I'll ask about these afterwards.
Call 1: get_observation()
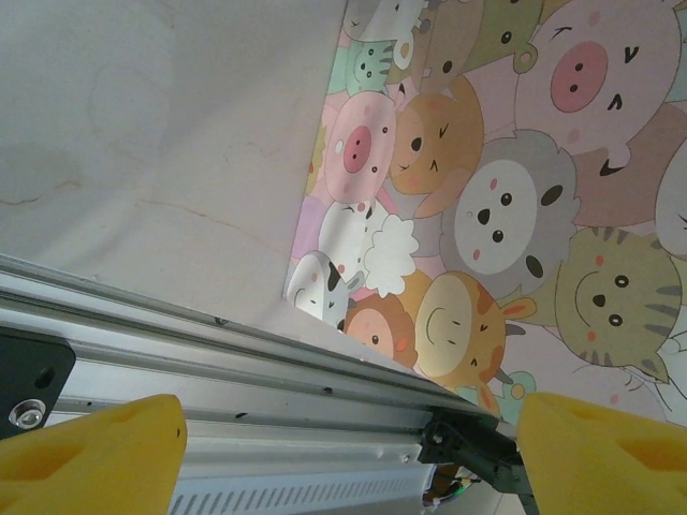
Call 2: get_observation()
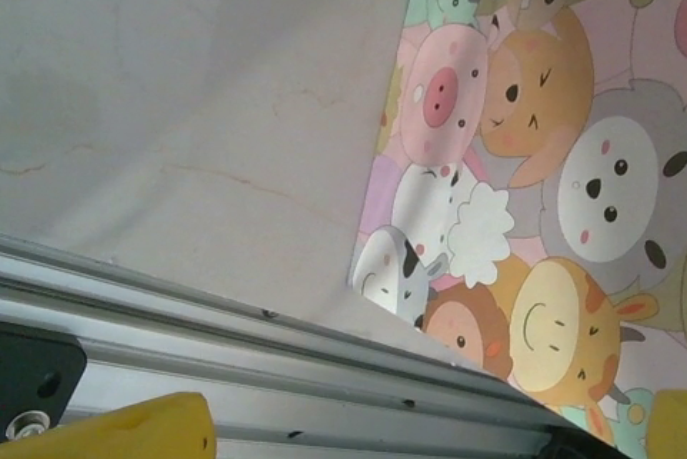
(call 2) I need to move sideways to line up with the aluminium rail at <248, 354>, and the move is 3.5 inches to the left.
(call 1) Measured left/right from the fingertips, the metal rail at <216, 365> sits 3.5 inches to the left.
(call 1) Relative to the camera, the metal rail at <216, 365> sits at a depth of 11.0 inches.
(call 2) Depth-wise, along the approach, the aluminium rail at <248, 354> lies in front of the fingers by 6.1 inches.
